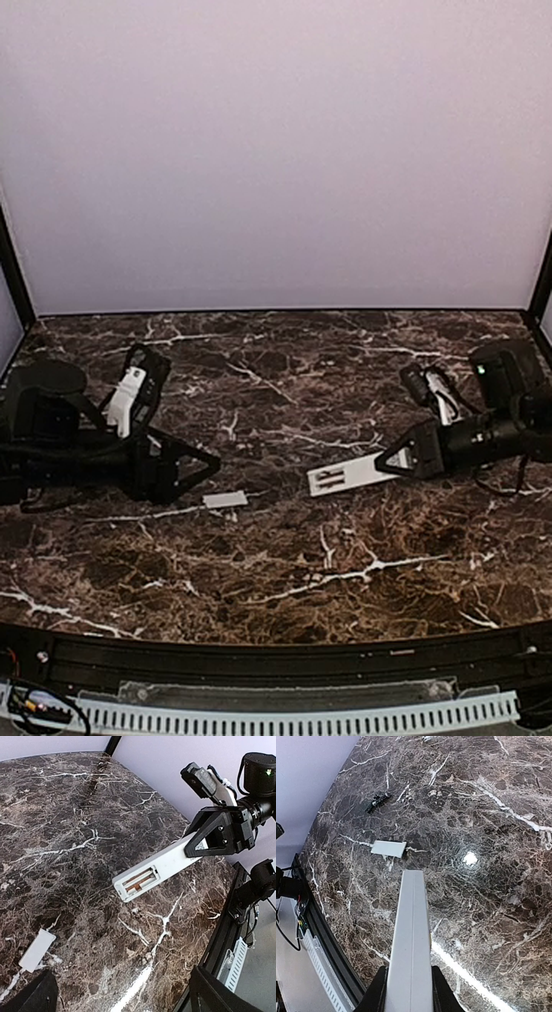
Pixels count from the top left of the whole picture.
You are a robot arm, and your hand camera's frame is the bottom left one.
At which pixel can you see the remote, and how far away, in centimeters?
(167, 865), 27.0 centimeters

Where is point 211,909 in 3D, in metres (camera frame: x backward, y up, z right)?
(-0.464, -0.087, 0.185)

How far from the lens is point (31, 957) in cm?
22.0

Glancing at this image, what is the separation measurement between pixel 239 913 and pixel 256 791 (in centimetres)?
34.7

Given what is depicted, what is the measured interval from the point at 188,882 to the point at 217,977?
232mm

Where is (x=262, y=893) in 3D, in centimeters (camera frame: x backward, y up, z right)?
(-45.7, -5.2, 33.5)

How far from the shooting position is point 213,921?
0.44 metres

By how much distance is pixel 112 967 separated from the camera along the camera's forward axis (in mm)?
271

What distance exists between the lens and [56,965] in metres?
0.23

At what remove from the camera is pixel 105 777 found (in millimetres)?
578

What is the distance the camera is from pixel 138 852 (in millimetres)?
441

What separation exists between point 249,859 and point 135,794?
49.9cm

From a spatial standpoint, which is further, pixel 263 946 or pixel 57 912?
pixel 263 946

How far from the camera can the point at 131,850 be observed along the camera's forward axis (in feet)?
1.42

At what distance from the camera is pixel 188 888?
1.506 feet

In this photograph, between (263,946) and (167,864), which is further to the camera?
(263,946)

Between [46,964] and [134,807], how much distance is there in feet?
1.52

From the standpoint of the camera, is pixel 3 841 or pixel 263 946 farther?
pixel 263 946
